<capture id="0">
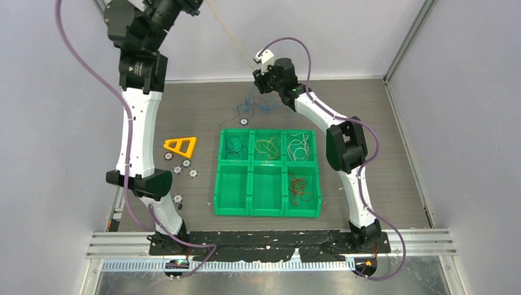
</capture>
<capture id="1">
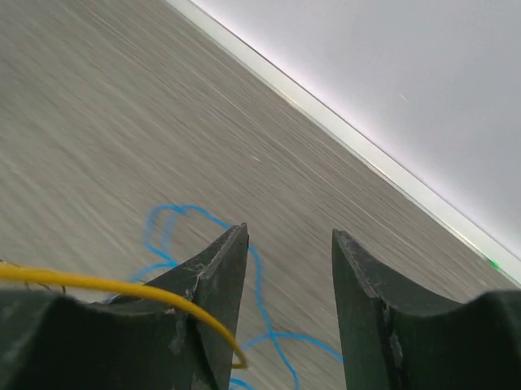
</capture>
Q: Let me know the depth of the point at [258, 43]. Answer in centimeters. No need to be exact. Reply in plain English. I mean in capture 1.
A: That's 39 cm.
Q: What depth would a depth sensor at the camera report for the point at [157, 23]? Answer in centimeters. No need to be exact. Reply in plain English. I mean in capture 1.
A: Roughly 40 cm.
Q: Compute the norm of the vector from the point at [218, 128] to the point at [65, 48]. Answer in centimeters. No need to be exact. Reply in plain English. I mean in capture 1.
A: ~18 cm
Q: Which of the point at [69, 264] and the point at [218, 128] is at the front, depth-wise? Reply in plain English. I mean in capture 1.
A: The point at [69, 264].
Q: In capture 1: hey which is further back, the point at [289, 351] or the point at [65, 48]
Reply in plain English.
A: I think the point at [65, 48].
